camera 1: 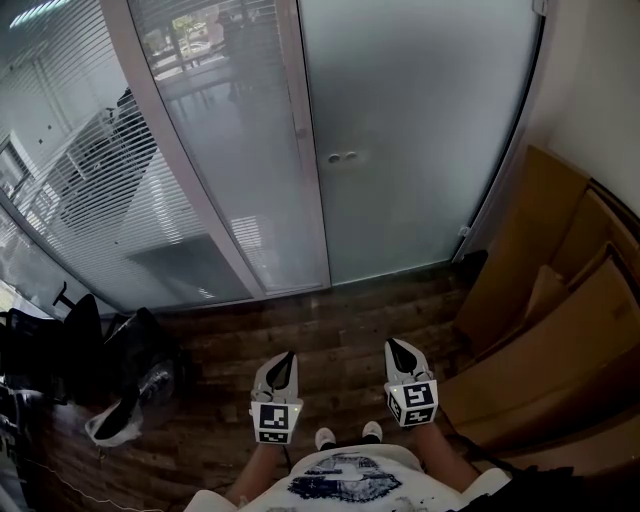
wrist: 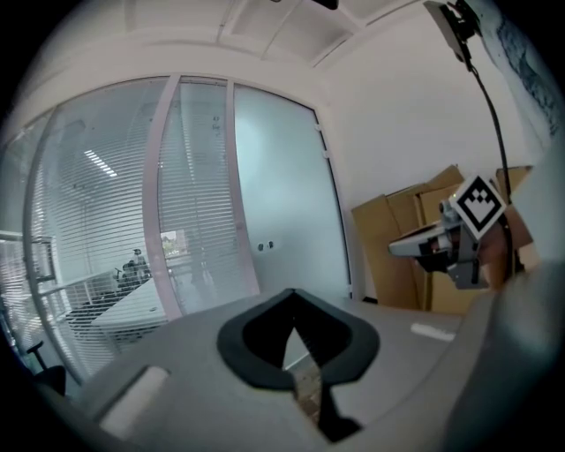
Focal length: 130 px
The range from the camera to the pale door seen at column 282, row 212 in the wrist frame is 83.3 centimetres.
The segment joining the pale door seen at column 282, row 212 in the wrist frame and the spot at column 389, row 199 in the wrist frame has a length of 76.9 centimetres.
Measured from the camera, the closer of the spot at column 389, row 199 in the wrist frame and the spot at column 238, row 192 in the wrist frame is the spot at column 238, row 192 in the wrist frame.
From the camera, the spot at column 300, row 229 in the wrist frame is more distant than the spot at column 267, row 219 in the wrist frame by 12.0 centimetres.
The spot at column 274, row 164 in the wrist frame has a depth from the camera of 83.5 centimetres.
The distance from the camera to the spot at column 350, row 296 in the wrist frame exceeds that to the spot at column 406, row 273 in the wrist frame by 45.5 centimetres.
